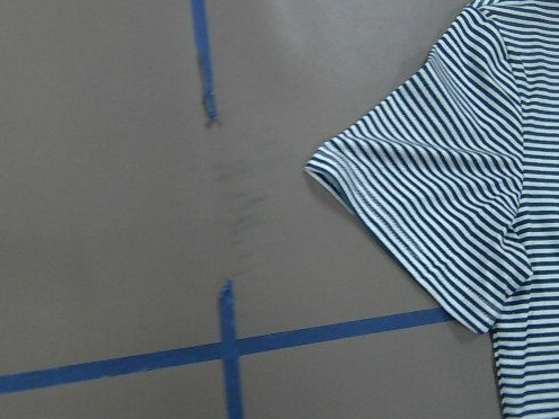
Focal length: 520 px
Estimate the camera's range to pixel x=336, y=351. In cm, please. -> 33.6 cm.
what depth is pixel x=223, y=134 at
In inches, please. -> 14.0 in.
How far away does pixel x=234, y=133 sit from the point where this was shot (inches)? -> 14.0 in.
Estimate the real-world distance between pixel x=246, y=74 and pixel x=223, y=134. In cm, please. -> 4.8 cm.
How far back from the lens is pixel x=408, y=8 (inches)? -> 16.0 in.
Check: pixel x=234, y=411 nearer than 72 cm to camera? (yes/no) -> Yes.
